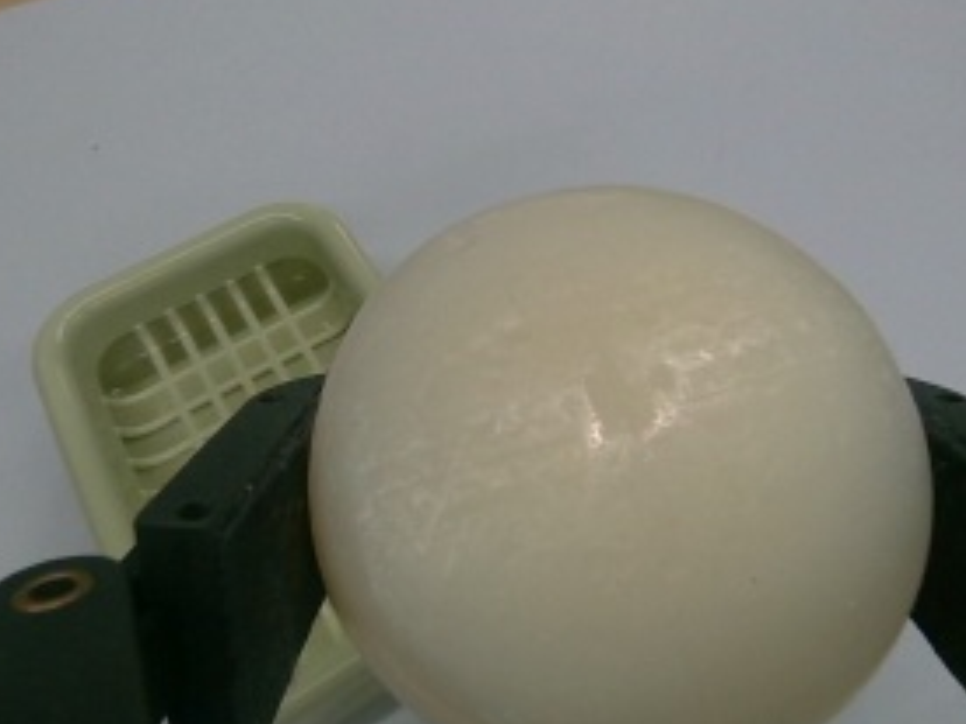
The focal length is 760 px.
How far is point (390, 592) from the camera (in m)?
0.07
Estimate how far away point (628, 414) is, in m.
0.07
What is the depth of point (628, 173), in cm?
25.3
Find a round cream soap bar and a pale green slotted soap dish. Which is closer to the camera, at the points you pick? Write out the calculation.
Round cream soap bar: pixel (624, 470), depth ~ 6.7 cm
Pale green slotted soap dish: pixel (211, 323), depth ~ 20.7 cm
Compare the depths: 6.7 < 20.7
Closer to the camera: round cream soap bar
